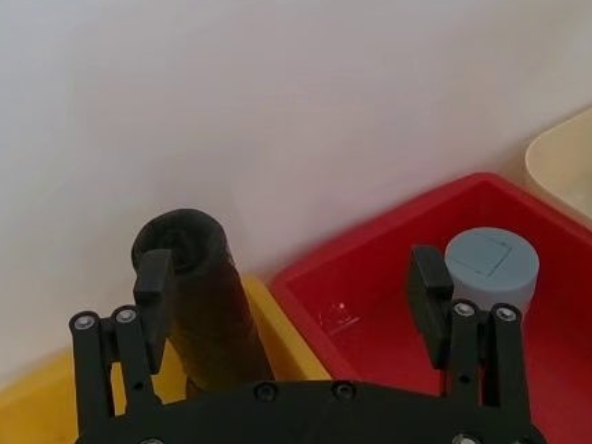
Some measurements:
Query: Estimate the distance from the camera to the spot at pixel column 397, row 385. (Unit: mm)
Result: About 347 mm.
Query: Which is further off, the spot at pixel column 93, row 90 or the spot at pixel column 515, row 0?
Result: The spot at pixel column 515, row 0.
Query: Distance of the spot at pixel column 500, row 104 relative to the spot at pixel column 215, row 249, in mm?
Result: About 254 mm.
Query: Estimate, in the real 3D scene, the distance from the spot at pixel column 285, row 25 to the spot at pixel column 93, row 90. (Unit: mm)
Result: About 100 mm.
